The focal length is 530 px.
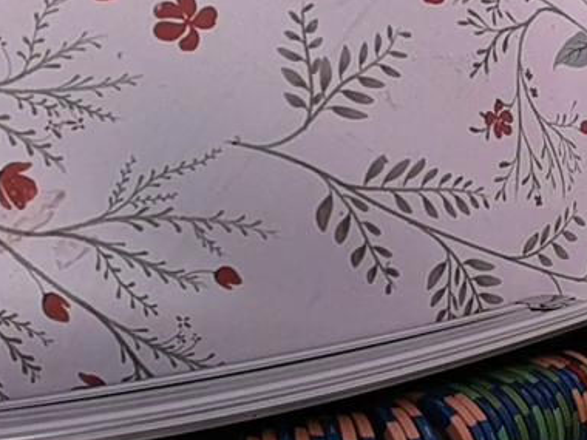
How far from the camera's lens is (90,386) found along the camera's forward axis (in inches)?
4.73

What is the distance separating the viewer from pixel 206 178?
0.133m

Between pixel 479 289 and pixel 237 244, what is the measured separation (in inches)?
3.27

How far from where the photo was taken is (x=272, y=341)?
139 mm

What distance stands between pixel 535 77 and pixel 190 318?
14.7 cm

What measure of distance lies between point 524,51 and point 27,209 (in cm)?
17.2

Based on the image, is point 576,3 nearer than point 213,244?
No

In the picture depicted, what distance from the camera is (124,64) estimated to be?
0.125 m

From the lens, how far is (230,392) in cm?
10.9

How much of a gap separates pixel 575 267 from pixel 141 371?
16.1 cm

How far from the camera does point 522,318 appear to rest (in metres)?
0.141

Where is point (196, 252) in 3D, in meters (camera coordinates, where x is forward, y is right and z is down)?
(0.132, -0.024, 0.008)

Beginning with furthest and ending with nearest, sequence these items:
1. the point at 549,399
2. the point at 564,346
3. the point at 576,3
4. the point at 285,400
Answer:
1. the point at 576,3
2. the point at 564,346
3. the point at 549,399
4. the point at 285,400

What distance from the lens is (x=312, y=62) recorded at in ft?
0.473

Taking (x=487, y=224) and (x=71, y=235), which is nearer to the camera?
(x=71, y=235)

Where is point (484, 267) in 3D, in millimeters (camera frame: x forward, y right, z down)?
(166, 63, 15)

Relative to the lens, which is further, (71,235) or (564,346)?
(564,346)

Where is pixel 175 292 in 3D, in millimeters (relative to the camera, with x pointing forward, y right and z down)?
(129, -30, 18)

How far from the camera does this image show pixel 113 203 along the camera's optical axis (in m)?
0.124

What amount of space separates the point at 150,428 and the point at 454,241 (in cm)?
10.9

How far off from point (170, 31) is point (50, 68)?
0.107 feet

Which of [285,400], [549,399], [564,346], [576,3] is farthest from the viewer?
[576,3]

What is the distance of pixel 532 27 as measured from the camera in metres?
0.178
